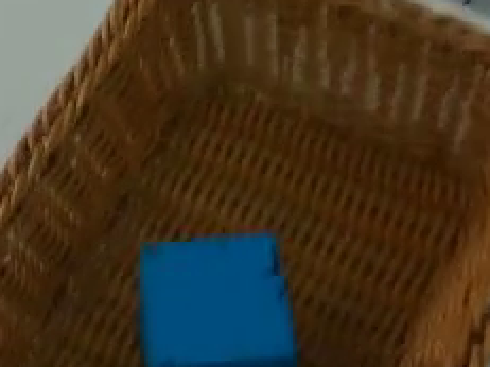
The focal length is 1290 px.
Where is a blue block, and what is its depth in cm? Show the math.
Pixel: (219, 338)
Endpoints: (143, 338), (291, 324)
Size in pixels = sqrt((291 - 143)^2 + (338 - 324)^2) = 149 px
Real size: about 5.1 cm
Distance = focal length * real size / size in pixels = 1290 * 5.1 / 149 = 44.2 cm
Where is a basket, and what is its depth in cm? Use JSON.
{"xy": [255, 90], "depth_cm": 56.1}
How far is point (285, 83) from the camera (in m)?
0.555
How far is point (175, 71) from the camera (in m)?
0.547
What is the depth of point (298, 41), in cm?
54.1
